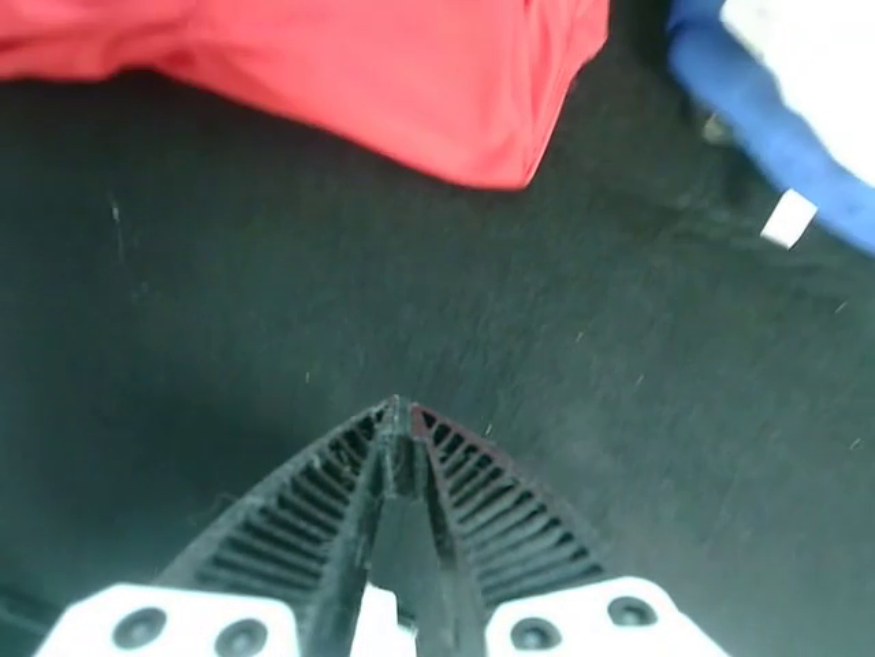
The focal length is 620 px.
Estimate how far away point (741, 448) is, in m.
0.281
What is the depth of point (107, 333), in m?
0.256
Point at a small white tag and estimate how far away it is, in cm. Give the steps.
Pixel: (789, 219)
Opposite edges: (773, 212), (804, 229)
Size in the image = √((804 − 773)² + (229 − 212)²) = 35 px
Real size ≈ 1.6 cm
Depth = focal length × real size / size in the image = 620 × 1.6 / 35 = 28.3 cm
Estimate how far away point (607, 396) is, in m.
0.275
